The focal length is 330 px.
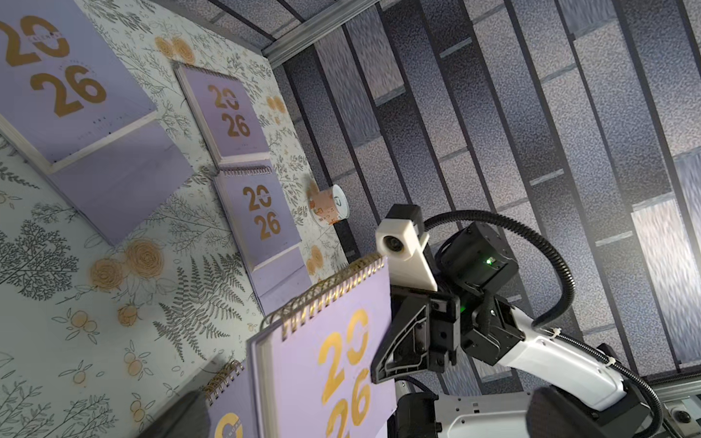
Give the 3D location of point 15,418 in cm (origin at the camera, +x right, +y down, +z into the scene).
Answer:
(-22.1, 12.3, 22.9)

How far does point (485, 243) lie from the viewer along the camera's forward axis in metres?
0.355

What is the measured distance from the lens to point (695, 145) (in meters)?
0.626

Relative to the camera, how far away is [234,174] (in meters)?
0.502

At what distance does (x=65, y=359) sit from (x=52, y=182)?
0.138 m

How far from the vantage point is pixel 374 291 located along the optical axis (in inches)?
10.02

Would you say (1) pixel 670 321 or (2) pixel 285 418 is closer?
(2) pixel 285 418

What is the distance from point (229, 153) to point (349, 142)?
1.258ft

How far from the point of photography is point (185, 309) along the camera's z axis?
0.373 meters

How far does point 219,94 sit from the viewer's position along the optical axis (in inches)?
21.22

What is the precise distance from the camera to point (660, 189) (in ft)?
2.150

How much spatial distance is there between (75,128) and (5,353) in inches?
7.29

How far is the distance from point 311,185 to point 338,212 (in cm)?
10.6

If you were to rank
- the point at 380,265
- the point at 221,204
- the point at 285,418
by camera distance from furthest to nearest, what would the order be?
the point at 221,204
the point at 380,265
the point at 285,418

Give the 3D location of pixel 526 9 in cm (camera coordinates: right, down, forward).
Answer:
(37.2, -41.6, 67.8)

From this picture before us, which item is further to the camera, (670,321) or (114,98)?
(670,321)

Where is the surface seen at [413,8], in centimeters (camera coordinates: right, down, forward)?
(14.5, -45.2, 74.5)

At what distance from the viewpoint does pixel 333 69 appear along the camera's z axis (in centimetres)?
82.4

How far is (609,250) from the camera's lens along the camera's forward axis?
27.71 inches

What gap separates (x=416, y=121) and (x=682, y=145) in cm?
53.5

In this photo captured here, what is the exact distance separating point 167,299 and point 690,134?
0.940 m

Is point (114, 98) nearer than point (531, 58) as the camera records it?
Yes

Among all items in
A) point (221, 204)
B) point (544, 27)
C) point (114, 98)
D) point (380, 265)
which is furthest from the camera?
point (544, 27)
